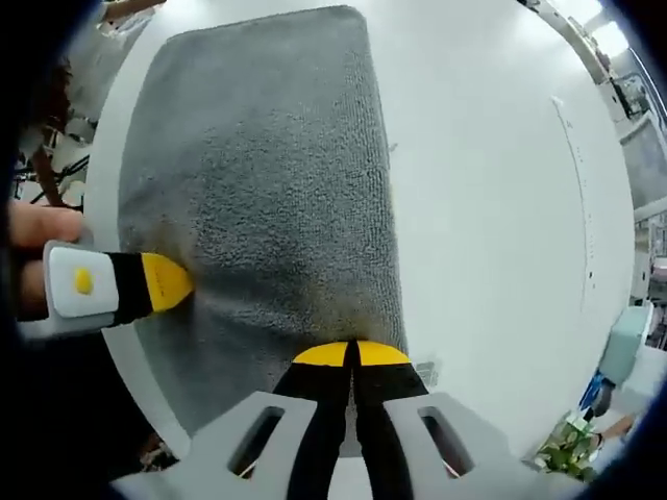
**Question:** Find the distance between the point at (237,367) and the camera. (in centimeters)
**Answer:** approx. 10.7 cm

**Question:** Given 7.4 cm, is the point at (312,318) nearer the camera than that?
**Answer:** no

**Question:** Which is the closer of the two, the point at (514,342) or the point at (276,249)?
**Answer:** the point at (276,249)

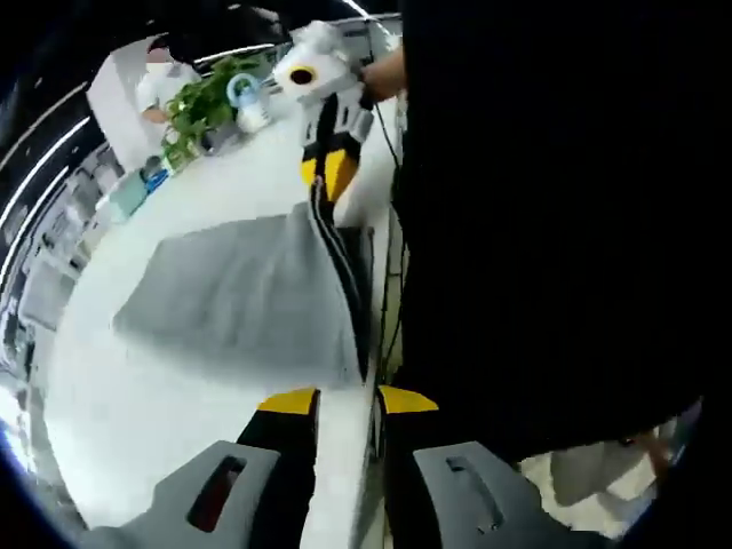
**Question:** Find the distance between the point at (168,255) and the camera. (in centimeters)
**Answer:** approx. 30.0 cm

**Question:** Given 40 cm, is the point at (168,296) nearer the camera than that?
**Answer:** yes

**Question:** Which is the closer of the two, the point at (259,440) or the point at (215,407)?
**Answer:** the point at (259,440)

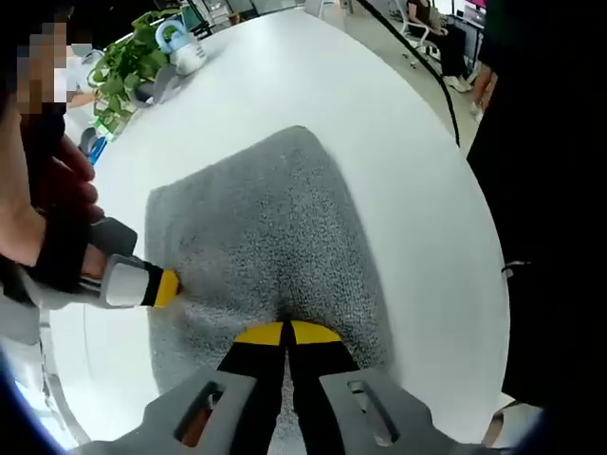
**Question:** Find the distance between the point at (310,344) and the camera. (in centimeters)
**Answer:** approx. 8.0 cm

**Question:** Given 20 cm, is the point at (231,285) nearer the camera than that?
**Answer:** yes

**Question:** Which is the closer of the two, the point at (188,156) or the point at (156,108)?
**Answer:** the point at (188,156)

